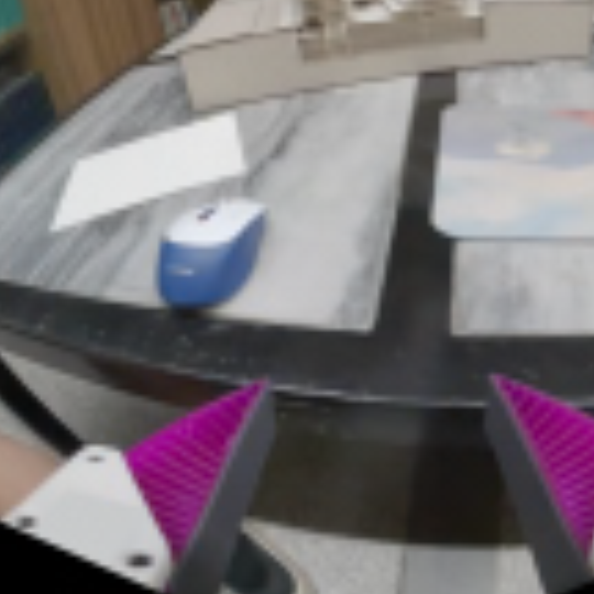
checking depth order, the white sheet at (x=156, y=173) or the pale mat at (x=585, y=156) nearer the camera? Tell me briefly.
Looks like the pale mat.
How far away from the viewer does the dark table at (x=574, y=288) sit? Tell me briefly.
Approximately 0.269m.
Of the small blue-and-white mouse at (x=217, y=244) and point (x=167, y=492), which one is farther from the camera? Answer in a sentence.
That would be the small blue-and-white mouse at (x=217, y=244).
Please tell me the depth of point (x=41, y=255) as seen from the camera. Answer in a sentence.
It's roughly 0.410m from the lens.
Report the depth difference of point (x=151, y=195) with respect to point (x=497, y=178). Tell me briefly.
Roughly 0.081m farther from the camera.
